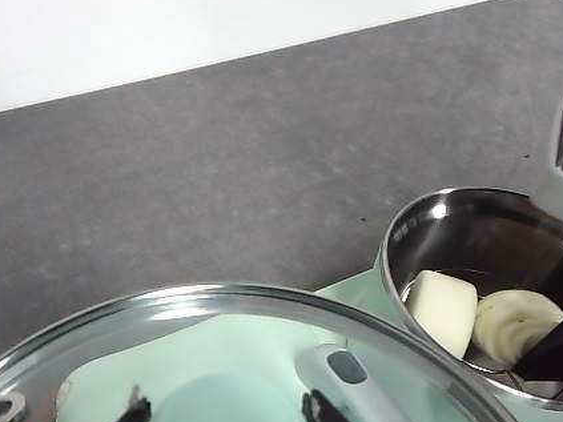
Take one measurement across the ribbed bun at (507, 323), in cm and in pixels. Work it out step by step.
Physical span: about 4.8 cm
Endpoints: (481, 350), (538, 294)
Span in the image = sqrt((538 - 481)^2 + (350 - 294)^2) = 80 px
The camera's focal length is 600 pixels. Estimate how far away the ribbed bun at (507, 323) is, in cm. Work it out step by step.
Distance from the camera = focal length * physical span / span in the image = 600 * 4.8 / 80 = 36.0 cm
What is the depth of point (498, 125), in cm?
68.3
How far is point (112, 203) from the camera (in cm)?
55.6
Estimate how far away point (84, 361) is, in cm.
17.1
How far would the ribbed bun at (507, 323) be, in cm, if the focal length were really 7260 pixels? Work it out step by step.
Distance from the camera = focal length * physical span / span in the image = 7260 * 4.8 / 80 = 435.6 cm
